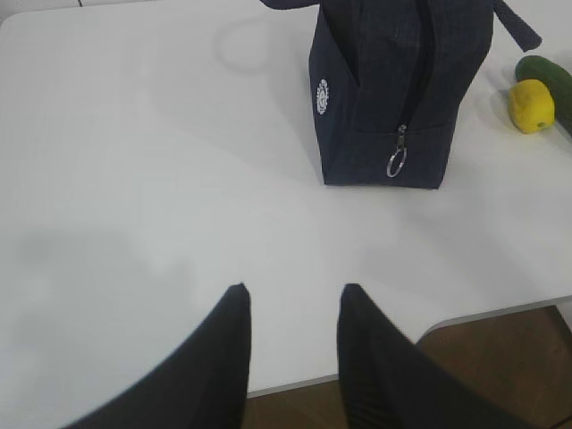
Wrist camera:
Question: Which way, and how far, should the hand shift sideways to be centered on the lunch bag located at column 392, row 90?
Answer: right by 8.6 cm

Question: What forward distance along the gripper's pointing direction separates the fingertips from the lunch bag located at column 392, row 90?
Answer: approx. 28.5 cm

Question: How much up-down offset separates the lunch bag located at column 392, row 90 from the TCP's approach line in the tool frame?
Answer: up by 2.8 cm

